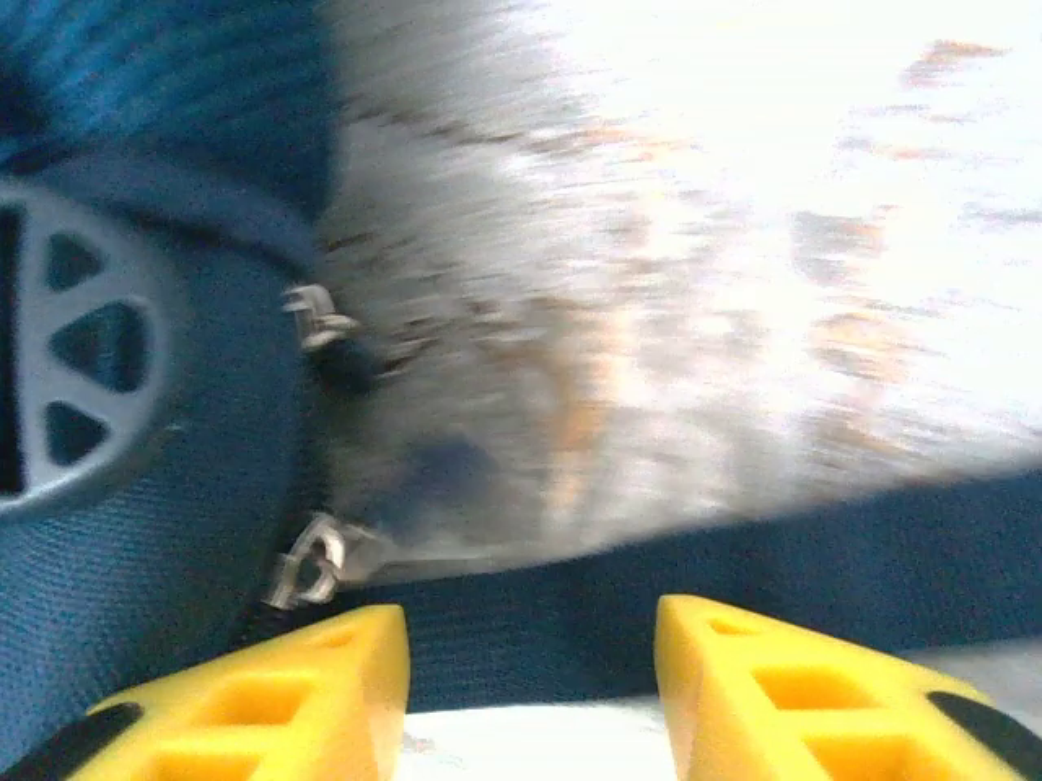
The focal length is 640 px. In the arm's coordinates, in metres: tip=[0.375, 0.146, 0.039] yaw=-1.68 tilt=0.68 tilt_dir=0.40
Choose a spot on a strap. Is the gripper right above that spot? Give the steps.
Strap: pixel (733, 562)
Going straight down, the gripper lands at: (575, 603)
Error right in the picture ≈ 0.027 m
Error up in the picture ≈ 0.008 m
Picture right, in the arm's axes = (cos(yaw), sin(yaw)) = (cos(-1.68), sin(-1.68)) = (-0.109, -0.994)
Picture up, in the arm's axes = (-sin(yaw), cos(yaw)) = (0.994, -0.109)
Move = error right * picture right + error up * picture up = 0.027 * (-0.109, -0.994) + 0.008 * (0.994, -0.109) = (0.005, -0.028) m
New position = tip + move = (0.375, 0.146) + (0.005, -0.028) = (0.380, 0.118) m
Length of the move = sqrt(0.005^2 + (-0.028)^2) = 0.028 m
Lined up (within 0.02 m)? 0.028 >= 0.02, so no
